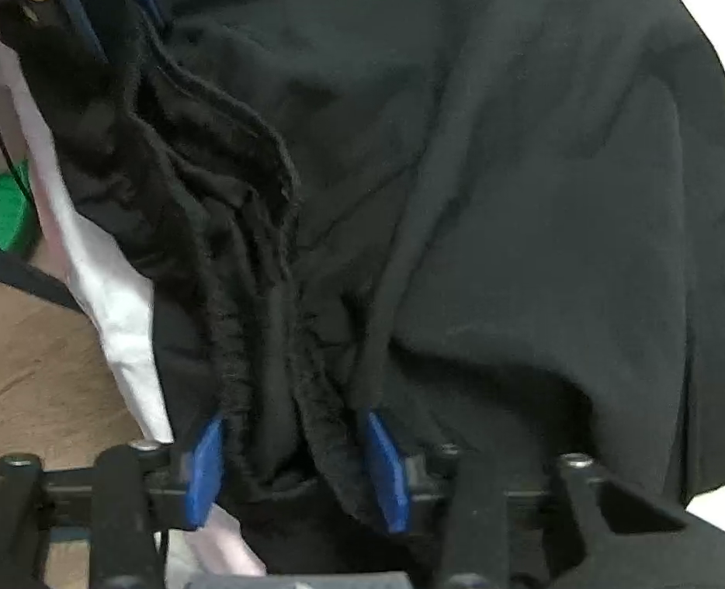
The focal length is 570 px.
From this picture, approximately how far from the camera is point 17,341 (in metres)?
0.774

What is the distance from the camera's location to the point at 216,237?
0.676 feet

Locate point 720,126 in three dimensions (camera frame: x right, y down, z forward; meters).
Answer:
(0.190, -0.085, 0.253)

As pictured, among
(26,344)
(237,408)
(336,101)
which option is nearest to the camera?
(237,408)

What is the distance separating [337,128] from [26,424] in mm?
754

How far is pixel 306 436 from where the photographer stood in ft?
0.620

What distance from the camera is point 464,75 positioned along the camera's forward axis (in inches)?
8.90

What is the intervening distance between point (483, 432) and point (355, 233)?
0.089 metres

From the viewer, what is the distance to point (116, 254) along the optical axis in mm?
217

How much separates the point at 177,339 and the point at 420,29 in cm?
16.9

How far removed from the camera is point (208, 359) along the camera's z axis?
201 mm

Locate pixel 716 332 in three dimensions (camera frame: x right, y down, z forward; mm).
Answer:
(159, 17, 225)

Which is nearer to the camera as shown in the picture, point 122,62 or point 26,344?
point 122,62

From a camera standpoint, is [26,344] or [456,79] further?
[26,344]

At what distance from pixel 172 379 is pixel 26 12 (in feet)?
0.488

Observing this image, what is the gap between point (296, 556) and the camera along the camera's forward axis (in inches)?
7.38

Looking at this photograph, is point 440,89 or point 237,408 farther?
point 440,89

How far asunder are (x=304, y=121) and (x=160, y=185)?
0.206 feet

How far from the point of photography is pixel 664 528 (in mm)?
70

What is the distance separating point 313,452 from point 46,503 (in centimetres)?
11.5

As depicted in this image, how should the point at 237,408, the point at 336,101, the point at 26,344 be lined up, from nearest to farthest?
the point at 237,408
the point at 336,101
the point at 26,344

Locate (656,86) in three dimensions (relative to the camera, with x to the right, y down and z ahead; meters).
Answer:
(0.148, -0.101, 0.250)

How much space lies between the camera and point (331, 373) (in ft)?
0.668
